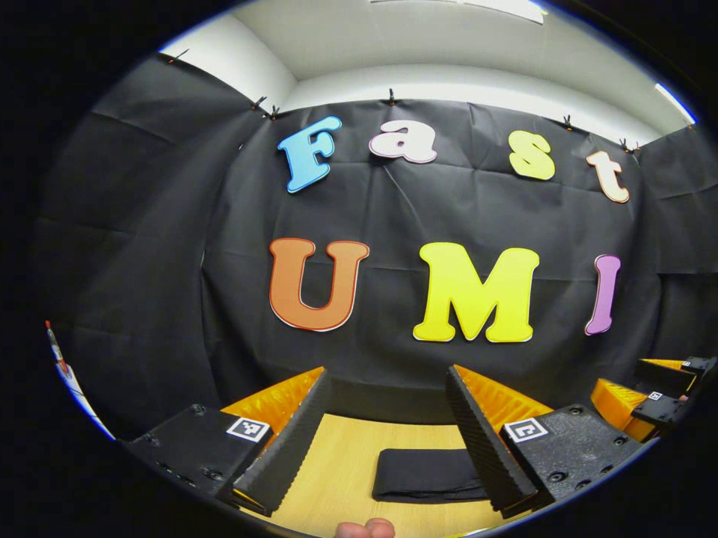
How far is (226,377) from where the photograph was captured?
683mm

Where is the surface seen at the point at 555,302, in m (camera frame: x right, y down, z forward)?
(0.545, 0.108, 0.500)

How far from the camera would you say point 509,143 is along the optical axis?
0.558 metres

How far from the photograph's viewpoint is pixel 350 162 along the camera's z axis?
0.678m

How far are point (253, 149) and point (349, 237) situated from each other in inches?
23.40

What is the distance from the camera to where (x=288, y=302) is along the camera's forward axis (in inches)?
26.40

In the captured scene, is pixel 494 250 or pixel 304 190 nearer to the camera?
pixel 494 250

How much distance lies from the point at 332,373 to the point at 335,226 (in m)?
0.469

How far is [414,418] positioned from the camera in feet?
1.841

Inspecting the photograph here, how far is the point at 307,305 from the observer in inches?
25.94

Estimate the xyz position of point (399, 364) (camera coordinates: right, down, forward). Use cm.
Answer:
(9.8, 28.6, 57.9)

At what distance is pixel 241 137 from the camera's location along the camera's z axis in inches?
29.49

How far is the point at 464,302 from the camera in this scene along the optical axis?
0.558 m

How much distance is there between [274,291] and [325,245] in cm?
21.9

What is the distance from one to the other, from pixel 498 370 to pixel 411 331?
280mm

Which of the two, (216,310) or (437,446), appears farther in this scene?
(216,310)

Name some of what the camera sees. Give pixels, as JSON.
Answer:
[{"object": "table", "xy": [337, 463]}, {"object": "jeans", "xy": [423, 475]}]
